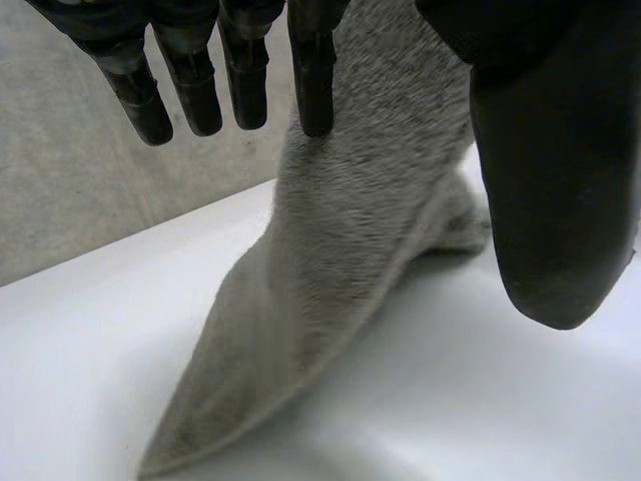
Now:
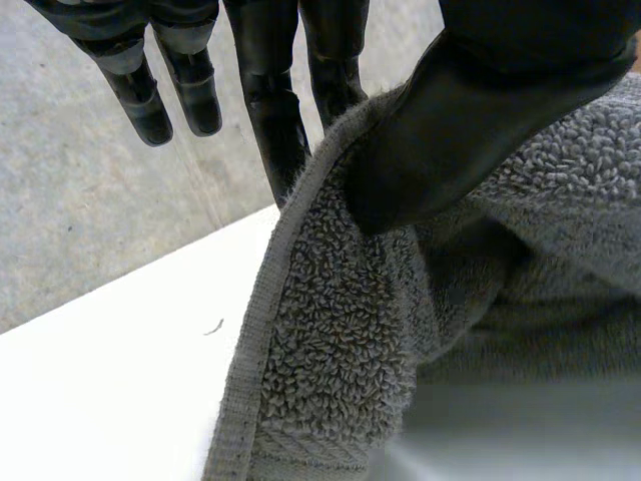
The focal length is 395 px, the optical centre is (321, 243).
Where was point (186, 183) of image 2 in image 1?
[115, 174]
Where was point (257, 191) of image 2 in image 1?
[195, 188]
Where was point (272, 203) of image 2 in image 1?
[210, 201]
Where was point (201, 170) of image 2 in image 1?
[134, 160]
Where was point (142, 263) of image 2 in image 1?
[57, 260]
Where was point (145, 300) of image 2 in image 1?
[57, 303]
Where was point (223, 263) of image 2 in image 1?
[153, 264]
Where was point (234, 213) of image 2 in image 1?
[168, 211]
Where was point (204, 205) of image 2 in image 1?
[135, 200]
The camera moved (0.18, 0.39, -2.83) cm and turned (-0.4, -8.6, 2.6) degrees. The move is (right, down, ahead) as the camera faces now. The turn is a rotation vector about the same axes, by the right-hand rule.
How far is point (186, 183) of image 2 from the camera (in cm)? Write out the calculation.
Same point in image 1: (115, 174)
Lens distortion: small
Corrected for the turn = (115, 174) rotated by (0.4, 8.6, -2.6) degrees = (183, 183)
Shift in x = 183 − 186 = -3 px, too small to triangulate
Estimated depth ≈ 66.3 cm
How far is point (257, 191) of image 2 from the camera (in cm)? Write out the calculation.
Same point in image 1: (195, 188)
Lens distortion: small
Corrected for the turn = (195, 188) rotated by (0.4, 8.6, -2.6) degrees = (255, 191)
Shift in x = 255 − 257 = -2 px, too small to triangulate
Estimated depth ≈ 73.2 cm
